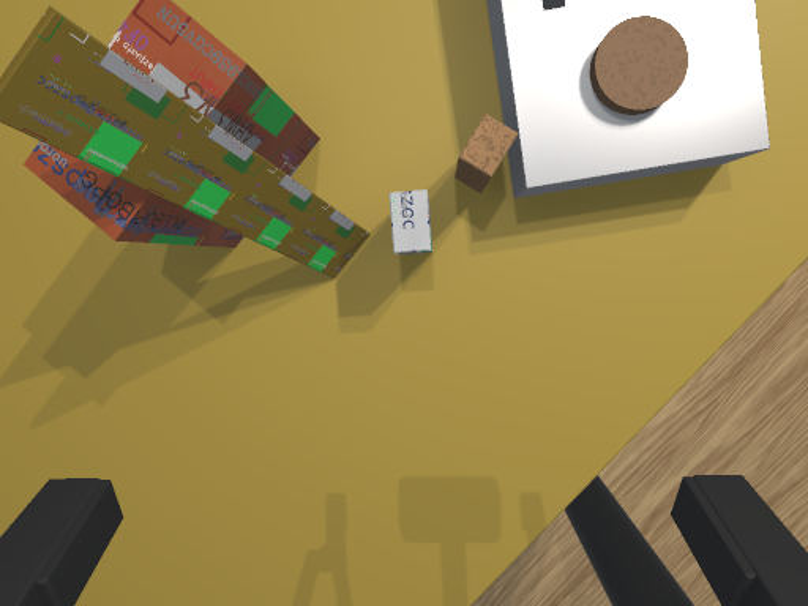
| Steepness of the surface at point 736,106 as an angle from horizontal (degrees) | 0 deg |
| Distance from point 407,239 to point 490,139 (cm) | 7 centimeters |
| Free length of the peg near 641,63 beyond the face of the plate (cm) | 1 centimeter |
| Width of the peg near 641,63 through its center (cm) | 5 centimeters |
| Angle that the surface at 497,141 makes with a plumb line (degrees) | 90 deg |
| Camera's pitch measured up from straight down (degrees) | 6 deg |
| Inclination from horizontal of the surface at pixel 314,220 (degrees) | 65 deg |
